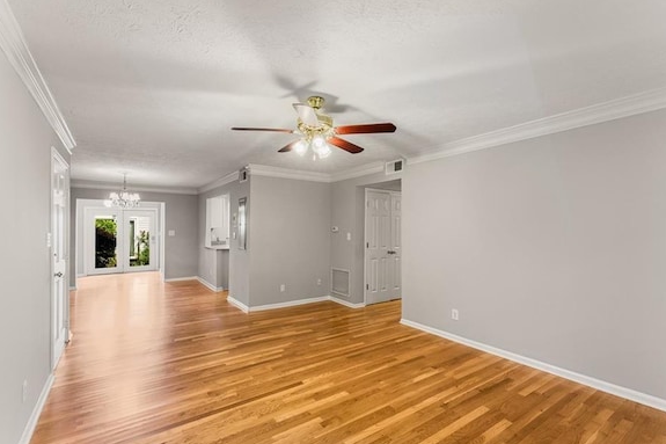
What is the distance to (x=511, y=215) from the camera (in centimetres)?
366

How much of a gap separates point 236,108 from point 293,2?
4.77 feet

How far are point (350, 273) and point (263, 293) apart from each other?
1555 mm

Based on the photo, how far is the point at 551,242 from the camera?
132 inches

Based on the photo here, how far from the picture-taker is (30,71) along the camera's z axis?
78.1 inches

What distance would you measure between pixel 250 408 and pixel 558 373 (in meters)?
2.89

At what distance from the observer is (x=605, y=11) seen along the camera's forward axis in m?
1.66

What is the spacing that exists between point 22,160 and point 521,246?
14.2 ft

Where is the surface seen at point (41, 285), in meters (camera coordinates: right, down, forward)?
(-2.30, 0.50, 2.50)

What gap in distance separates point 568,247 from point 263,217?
13.6 ft

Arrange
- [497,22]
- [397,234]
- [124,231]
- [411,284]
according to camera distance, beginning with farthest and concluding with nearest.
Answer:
[124,231], [397,234], [411,284], [497,22]

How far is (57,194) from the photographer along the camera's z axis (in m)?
3.41

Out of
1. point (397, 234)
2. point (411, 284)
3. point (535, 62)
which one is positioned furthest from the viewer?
point (397, 234)

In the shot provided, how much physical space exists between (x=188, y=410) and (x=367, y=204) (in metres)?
4.20

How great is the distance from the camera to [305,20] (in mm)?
1654

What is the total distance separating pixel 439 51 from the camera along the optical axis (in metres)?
2.00

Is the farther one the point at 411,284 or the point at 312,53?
the point at 411,284

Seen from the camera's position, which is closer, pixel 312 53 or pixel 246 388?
pixel 312 53

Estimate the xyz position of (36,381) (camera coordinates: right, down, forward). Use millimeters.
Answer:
(-2188, 1177, 2356)

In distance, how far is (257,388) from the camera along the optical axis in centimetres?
288

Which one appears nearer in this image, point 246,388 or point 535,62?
point 535,62

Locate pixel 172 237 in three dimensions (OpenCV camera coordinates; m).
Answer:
(-4.20, 0.39, 8.40)

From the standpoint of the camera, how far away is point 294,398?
275 centimetres
